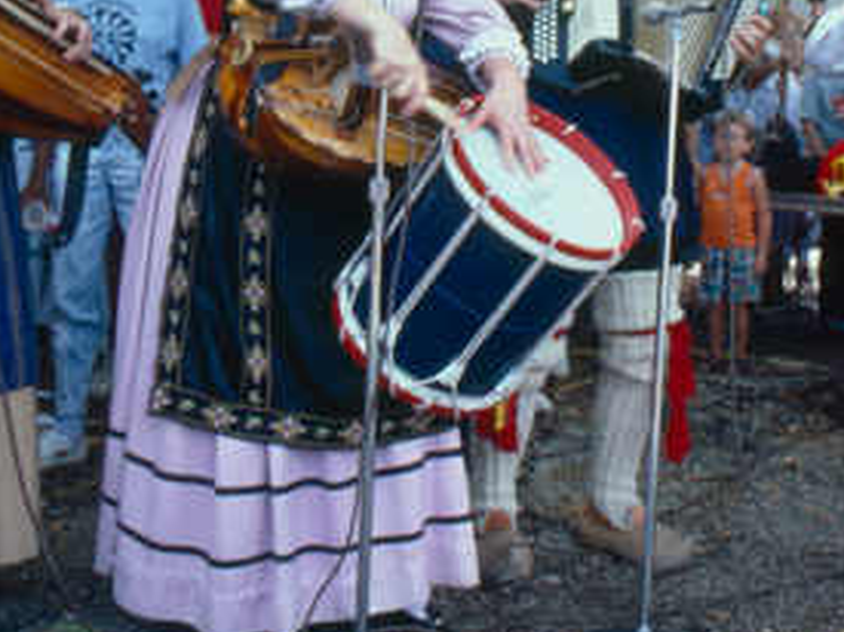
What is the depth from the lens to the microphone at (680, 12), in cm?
320.1
